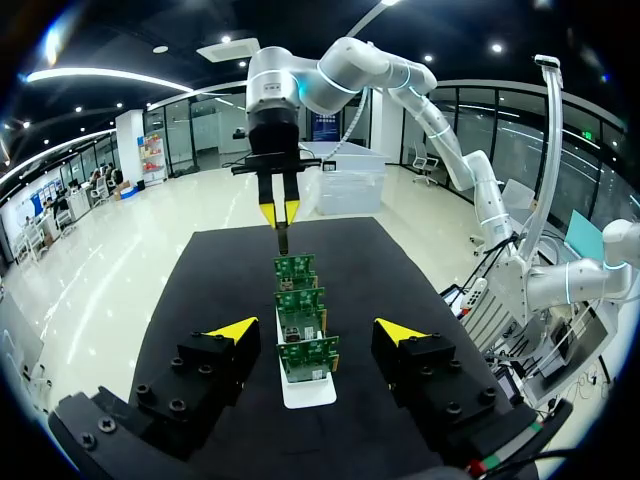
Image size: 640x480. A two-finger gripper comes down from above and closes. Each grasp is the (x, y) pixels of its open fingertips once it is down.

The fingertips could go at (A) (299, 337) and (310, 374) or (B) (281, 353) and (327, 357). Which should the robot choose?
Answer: A

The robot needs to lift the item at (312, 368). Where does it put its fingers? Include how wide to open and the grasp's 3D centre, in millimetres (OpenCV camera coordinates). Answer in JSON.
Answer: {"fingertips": [[271, 359], [345, 348]], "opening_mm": 86, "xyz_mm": [-16, 126, 214]}

